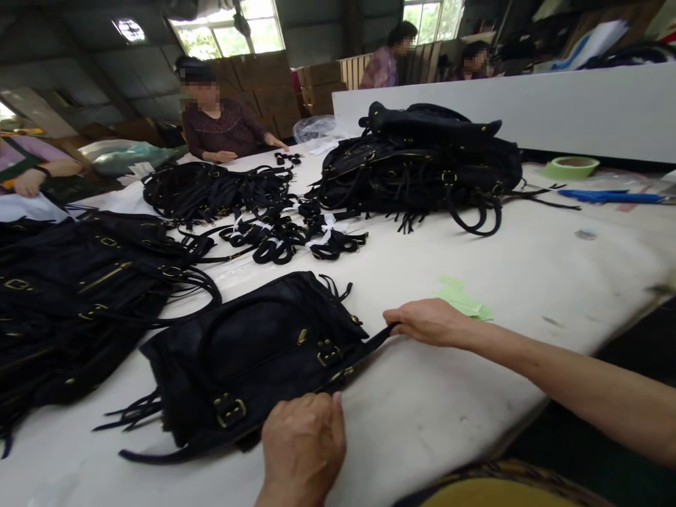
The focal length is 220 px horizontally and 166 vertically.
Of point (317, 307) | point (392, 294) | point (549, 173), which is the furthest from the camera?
point (549, 173)

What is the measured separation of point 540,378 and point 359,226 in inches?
20.47

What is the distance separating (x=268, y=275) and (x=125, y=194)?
1028 millimetres

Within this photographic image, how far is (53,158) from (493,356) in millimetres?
1688

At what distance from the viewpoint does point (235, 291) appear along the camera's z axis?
51.8 centimetres

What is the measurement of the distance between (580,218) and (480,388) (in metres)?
0.61

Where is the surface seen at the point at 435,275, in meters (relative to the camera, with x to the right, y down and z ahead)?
(0.206, 0.063, 0.492)

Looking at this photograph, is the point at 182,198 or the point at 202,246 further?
the point at 182,198

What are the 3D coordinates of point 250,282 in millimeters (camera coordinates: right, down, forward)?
(-219, 96, 530)

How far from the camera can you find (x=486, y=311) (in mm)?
416

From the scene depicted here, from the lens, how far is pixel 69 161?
0.92 meters

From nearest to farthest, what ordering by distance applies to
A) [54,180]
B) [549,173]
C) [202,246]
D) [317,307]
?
1. [317,307]
2. [202,246]
3. [549,173]
4. [54,180]

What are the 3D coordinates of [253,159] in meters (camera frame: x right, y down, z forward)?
(-0.532, -0.772, 1.328)

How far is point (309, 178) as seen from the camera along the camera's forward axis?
3.352 feet

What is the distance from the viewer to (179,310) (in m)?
0.47

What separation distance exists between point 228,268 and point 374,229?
1.408 feet

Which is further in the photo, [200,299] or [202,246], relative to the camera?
[202,246]

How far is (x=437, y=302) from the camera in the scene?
0.35 m

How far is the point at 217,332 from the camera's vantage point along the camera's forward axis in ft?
1.11

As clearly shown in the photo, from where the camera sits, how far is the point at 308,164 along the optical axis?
1183mm

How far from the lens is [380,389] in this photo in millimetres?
331

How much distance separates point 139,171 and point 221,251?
6.447 ft

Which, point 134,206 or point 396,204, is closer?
point 396,204
